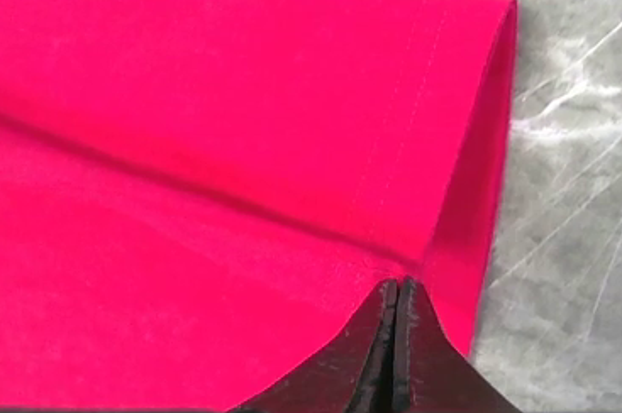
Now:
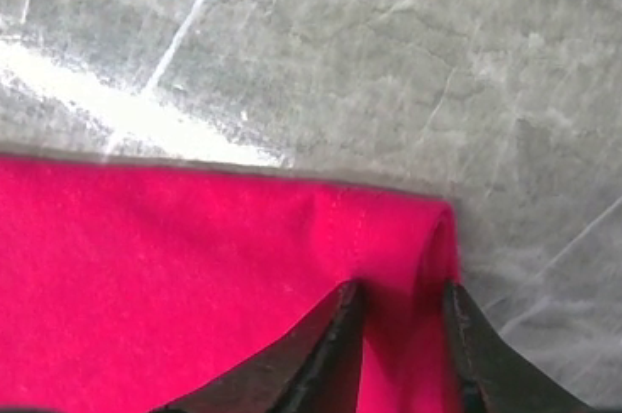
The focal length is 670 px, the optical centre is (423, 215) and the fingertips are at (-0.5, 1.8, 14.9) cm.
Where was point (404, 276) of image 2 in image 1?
[474, 64]
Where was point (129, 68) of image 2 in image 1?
out of view
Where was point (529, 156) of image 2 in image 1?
out of view
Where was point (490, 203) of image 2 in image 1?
out of view
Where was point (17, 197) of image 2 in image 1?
out of view
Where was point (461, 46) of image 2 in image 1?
out of view
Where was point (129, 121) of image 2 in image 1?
out of view
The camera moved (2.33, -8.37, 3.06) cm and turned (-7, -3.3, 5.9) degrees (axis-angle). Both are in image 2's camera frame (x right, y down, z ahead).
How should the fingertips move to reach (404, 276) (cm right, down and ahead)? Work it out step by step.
Same point in image 1: (474, 64)
Lens distortion: small
With the camera's turn undone = (474, 64) rotated by (7, 3.3, -5.9) degrees = (495, -33)
Parallax in y = -33 − 276 = -309 px
Pixels from centre = -33 − 215 = -248 px
Depth = (focal length × move down − pixels from centre × move ahead) / parallax = (670 × (-8.37) − (-248) × 3.06) / (-309) = (-5607.9 − (-758.88)) / (-309) = -4849.02 / (-309) = 15.7 cm
Right of the camera = (x − centre x) × depth / focal length = (404 − 423) × 15.7 / 670 = -0.4 cm
Down from the camera = (y − centre y) × depth / focal length = (276 − 215) × 15.7 / 670 = 1.4 cm
Offset = (right, down, depth) − fingertips = (-0.4, 1.4, 15.7) − (-0.5, 1.8, 14.9) = (0.1, -0.4, 0.8) cm
Between the fingers? maybe
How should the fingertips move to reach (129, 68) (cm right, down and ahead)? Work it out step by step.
Same point in image 1: out of view, so can't triangulate
Depth ≈ 14.5 cm
Right of the camera = (x − centre x) × depth / focal length = (129 − 423) × 14.5 / 670 = -6.4 cm
Down from the camera = (y − centre y) × depth / focal length = (68 − 215) × 14.5 / 670 = -3.2 cm
Offset = (right, down, depth) − fingertips = (-6.4, -3.2, 14.5) − (-0.5, 1.8, 14.9) = (-5.9, -5.0, -0.4) cm
Between the fingers? no
